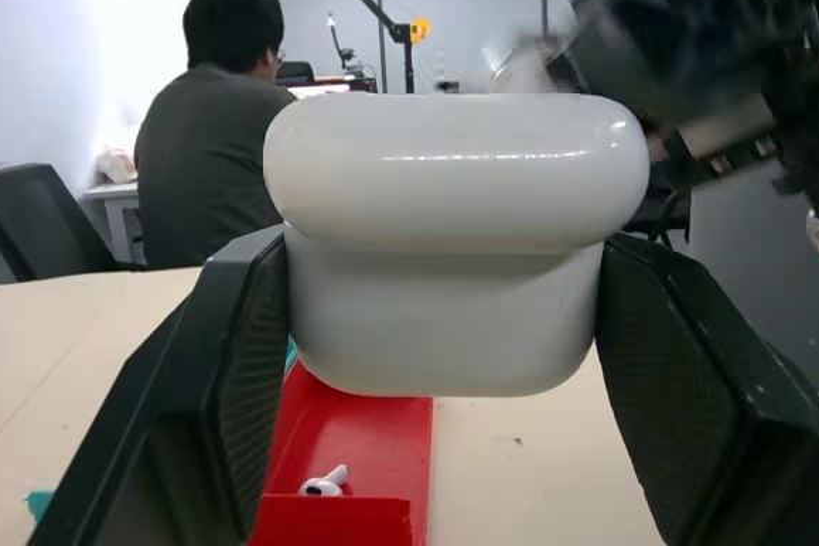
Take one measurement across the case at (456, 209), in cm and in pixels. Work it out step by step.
Real size ~ 4.7 cm
Edge pixels: (456, 96), (456, 396)
Size in pixels = 396 - 96 = 300 px
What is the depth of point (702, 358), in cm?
6.2
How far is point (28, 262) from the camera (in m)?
0.961
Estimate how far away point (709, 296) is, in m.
0.069
